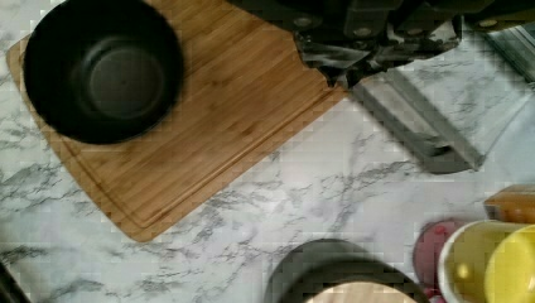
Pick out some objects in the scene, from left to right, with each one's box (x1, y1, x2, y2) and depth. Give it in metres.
wooden cutting board: [8, 0, 343, 241], 0.489 m
black pot: [24, 0, 184, 144], 0.476 m
black pot: [264, 240, 429, 303], 0.368 m
yellow cup: [438, 221, 535, 303], 0.343 m

